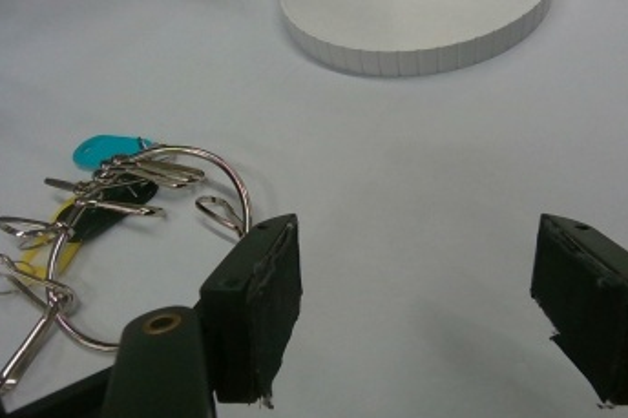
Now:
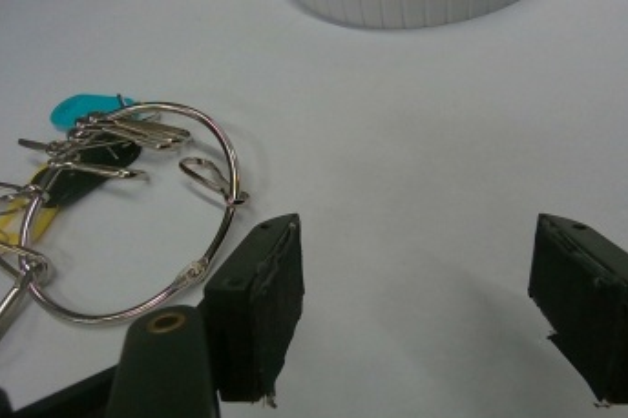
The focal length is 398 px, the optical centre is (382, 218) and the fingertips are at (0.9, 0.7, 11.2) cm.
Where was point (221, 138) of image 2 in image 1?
[233, 177]
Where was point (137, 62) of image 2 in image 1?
[154, 106]
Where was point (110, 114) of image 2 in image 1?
[133, 156]
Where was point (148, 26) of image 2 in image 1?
[163, 71]
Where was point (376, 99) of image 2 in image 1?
[377, 141]
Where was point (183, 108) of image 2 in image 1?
[198, 151]
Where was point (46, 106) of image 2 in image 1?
[67, 146]
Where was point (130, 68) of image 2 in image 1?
[143, 110]
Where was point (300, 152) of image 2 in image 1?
[306, 190]
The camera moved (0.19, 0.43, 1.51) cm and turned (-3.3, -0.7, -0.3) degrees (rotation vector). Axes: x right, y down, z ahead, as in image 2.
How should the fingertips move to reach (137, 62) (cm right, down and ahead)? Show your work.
Same point in image 1: (154, 106)
Lens distortion: small
Corrected for the turn = (154, 106) rotated by (3.3, 0.7, 0.3) degrees = (157, 80)
Shift in x = 157 - 137 = 20 px
Pixels from centre = 157 - 382 = -225 px
Depth = (focal length · move right - pixels from centre · move ahead) / shift = (398 · 0.19 - (-225) · 1.51) / 20 = (75.62 - (-339.75)) / 20 = 415.37 / 20 = 20.8 cm
Right of the camera = (x - centre x) · depth / focal length = (137 - 382) · 20.8 / 398 = -12.8 cm
Down from the camera = (y - centre y) · depth / focal length = (62 - 218) · 20.8 / 398 = -8.2 cm
Offset = (right, down, depth) - fingertips = (-12.8, -8.2, 20.8) - (0.9, 0.7, 11.2) = (-13.7, -8.9, 9.6) cm
If I closed now, would that point be between the fingertips? no
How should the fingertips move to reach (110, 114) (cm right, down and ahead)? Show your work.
Same point in image 1: (133, 156)
Lens distortion: small
Corrected for the turn = (133, 156) rotated by (3.3, 0.7, 0.3) degrees = (137, 132)
Shift in x = 137 - 110 = 27 px
Pixels from centre = 137 - 382 = -245 px
Depth = (focal length · move right - pixels from centre · move ahead) / shift = (398 · 0.19 - (-245) · 1.51) / 27 = (75.62 - (-369.95)) / 27 = 445.57 / 27 = 16.5 cm
Right of the camera ≈ -11.4 cm
Down from the camera ≈ -4.4 cm
Offset = (right, down, depth) - fingertips = (-11.4, -4.4, 16.5) - (0.9, 0.7, 11.2) = (-12.3, -5.1, 5.3) cm
If I closed now, would that point be between the fingertips? no
